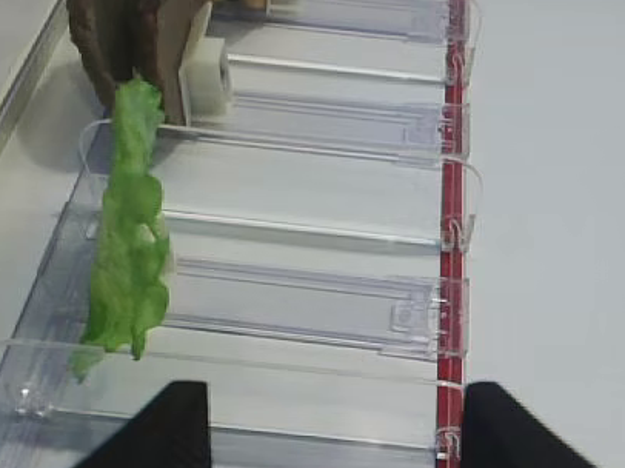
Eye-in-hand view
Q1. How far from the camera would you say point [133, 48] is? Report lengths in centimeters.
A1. 33.7cm

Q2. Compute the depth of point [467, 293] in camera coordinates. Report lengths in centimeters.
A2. 33.8cm

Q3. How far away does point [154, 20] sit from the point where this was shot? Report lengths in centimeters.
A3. 32.2cm

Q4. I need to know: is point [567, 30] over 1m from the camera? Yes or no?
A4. no

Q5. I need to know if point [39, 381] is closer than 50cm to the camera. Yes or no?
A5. yes

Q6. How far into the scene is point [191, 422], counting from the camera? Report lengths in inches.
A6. 4.1in

